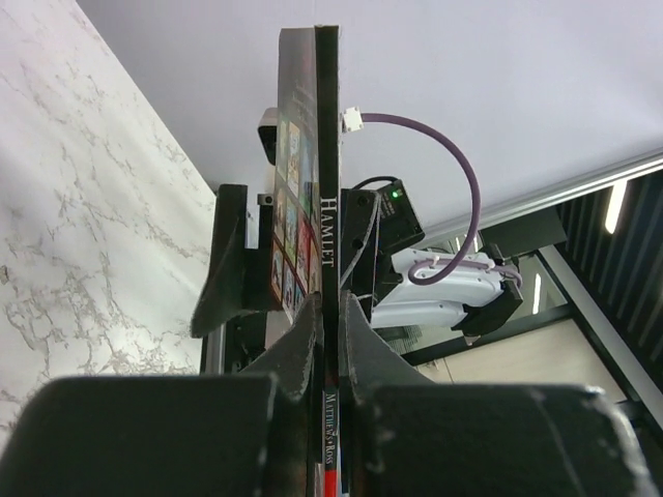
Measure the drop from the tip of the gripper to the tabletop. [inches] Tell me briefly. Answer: The drop is 8.6 in.
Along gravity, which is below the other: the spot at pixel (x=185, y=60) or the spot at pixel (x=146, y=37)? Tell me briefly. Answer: It's the spot at pixel (x=146, y=37).
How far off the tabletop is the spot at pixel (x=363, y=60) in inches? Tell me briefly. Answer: It's 11.7 in up.
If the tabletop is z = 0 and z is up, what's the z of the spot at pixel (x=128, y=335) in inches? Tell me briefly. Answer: Its height is 0.0 in.
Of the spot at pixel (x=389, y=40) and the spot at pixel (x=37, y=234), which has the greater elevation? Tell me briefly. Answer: It's the spot at pixel (x=389, y=40).
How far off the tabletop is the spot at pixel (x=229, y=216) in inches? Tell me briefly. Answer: It's 5.4 in up.
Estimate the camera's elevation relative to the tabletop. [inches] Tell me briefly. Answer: The camera is at 9.6 in.
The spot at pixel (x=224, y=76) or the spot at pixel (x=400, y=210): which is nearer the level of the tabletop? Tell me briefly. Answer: The spot at pixel (x=224, y=76) is lower.
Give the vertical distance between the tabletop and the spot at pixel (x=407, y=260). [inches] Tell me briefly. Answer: It's 10.2 in up.
